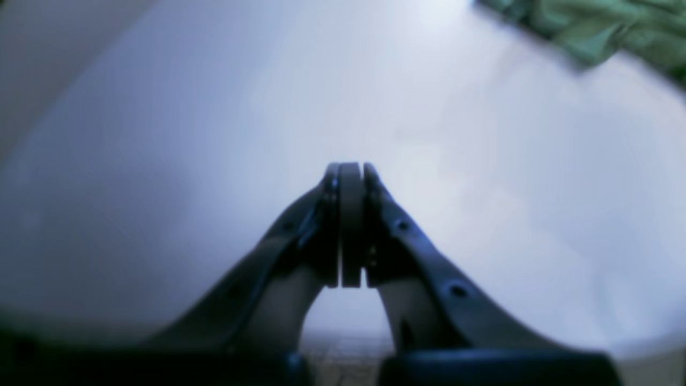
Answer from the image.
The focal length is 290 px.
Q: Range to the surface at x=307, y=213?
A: 0.091 m
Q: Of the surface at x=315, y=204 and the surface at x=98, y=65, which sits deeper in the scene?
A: the surface at x=98, y=65
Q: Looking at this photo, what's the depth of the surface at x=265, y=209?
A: 0.222 m
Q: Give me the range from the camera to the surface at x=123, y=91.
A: 0.264 m
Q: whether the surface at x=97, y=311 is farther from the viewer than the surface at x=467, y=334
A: yep
